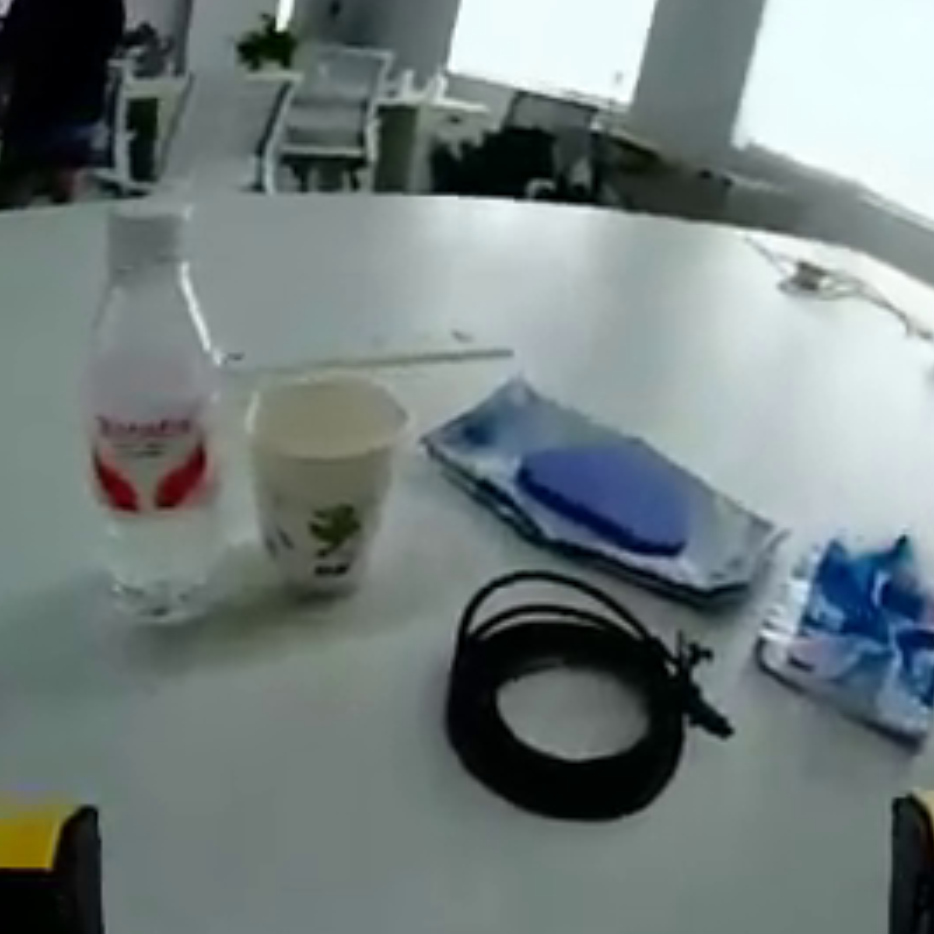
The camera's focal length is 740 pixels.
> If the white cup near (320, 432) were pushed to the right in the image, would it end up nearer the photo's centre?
yes
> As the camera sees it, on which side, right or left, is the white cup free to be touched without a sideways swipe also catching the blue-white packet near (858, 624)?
left
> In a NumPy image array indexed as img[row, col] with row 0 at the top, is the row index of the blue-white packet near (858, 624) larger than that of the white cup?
yes
